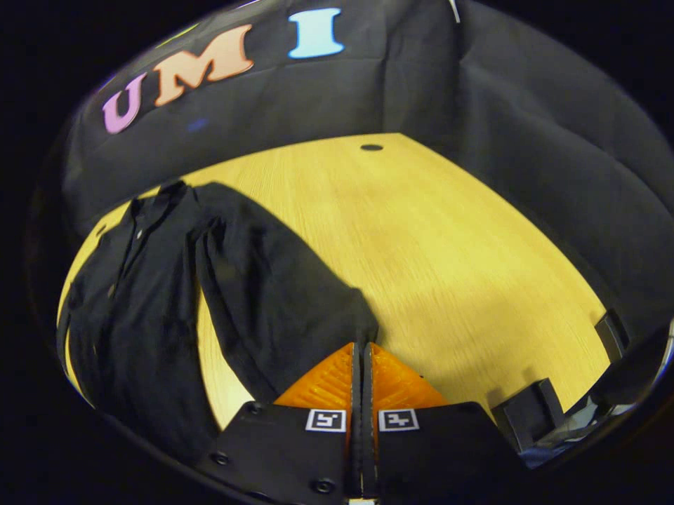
Q1. Compare the depth of point (281, 123) and point (425, 313); which is closer to the camera?
A1. Point (425, 313).

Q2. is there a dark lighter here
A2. No.

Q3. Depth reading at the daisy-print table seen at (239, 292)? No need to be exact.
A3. This image doesn't seem to have a daisy-print table in it.

